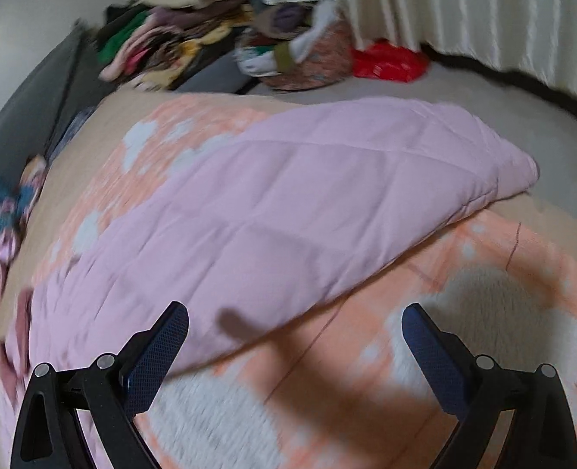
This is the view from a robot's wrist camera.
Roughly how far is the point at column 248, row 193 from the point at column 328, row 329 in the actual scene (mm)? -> 85 millimetres or so.
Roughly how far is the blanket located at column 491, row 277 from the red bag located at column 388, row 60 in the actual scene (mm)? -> 1221 millimetres or so.
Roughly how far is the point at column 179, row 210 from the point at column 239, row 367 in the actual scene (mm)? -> 106 millimetres or so.
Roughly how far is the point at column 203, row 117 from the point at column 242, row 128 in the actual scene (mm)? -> 96 millimetres or so.
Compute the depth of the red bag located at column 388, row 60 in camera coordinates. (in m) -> 0.944 metres.
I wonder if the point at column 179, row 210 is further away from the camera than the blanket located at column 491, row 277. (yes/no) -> yes
